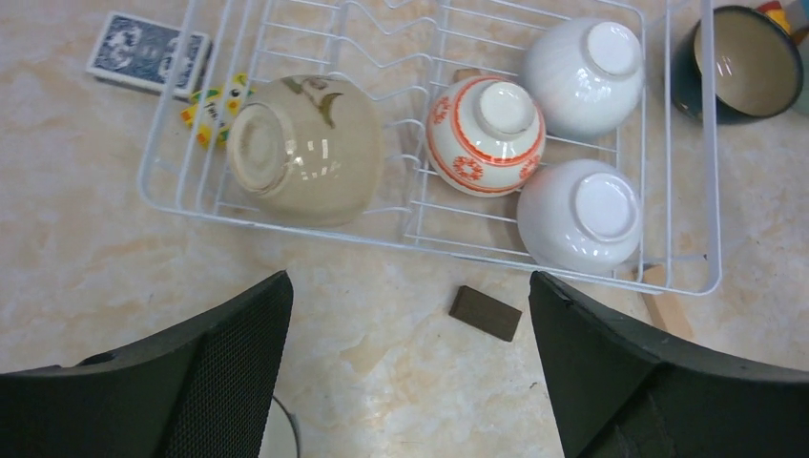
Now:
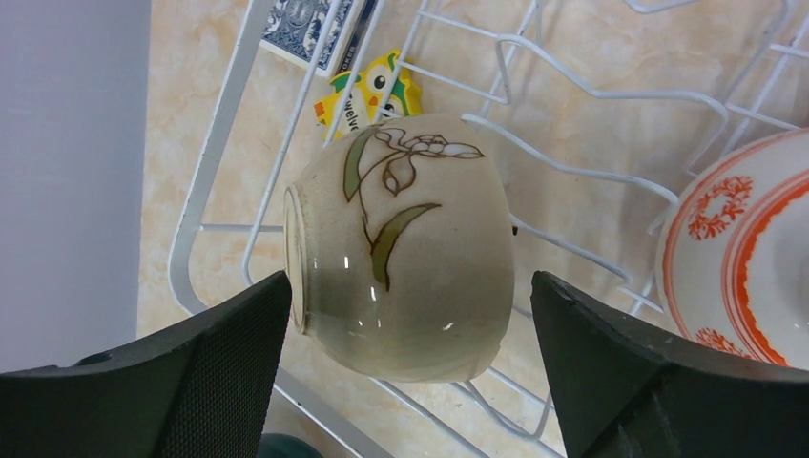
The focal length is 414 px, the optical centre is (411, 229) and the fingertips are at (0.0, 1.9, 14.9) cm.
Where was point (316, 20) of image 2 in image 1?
[168, 57]
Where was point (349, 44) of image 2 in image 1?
[199, 74]
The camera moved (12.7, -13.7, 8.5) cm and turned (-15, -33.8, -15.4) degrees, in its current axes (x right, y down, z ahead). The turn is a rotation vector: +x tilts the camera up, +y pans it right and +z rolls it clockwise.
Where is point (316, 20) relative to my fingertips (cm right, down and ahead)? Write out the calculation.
Match in image 1: (168, 57)
Lens distortion: small
With the camera's turn undone = (168, 57) rotated by (15, 33.8, 15.4) degrees = (488, -88)
Shift in x = 488 - 316 = 172 px
Pixels from centre = 488 - 411 = 77 px
Depth = (focal length × move right - pixels from centre × move ahead) / shift = (414 × 12.7 - 77 × 8.5) / 172 = (5257.8 - 654.5) / 172 = 4603.3 / 172 = 26.8 cm
Right of the camera = (x - centre x) × depth / focal length = (316 - 411) × 26.8 / 414 = -6.1 cm
Down from the camera = (y - centre y) × depth / focal length = (20 - 229) × 26.8 / 414 = -13.5 cm
Offset = (right, down, depth) - fingertips = (-6.1, -13.5, 26.8) - (0.0, 1.9, 14.9) = (-6.1, -15.4, 11.9) cm
Between the fingers? no
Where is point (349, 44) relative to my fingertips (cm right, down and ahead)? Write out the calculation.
Match in image 1: (199, 74)
Lens distortion: small
With the camera's turn undone = (199, 74) rotated by (15, 33.8, 15.4) degrees = (513, -69)
Shift in x = 513 - 349 = 164 px
Pixels from centre = 513 - 411 = 102 px
Depth = (focal length × move right - pixels from centre × move ahead) / shift = (414 × 12.7 - 102 × 8.5) / 164 = (5257.8 - 867) / 164 = 4390.8 / 164 = 26.8 cm
Right of the camera = (x - centre x) × depth / focal length = (349 - 411) × 26.8 / 414 = -4.0 cm
Down from the camera = (y - centre y) × depth / focal length = (44 - 229) × 26.8 / 414 = -12.0 cm
Offset = (right, down, depth) - fingertips = (-4.0, -12.0, 26.8) - (0.0, 1.9, 14.9) = (-4.0, -13.9, 11.9) cm
Between the fingers? no
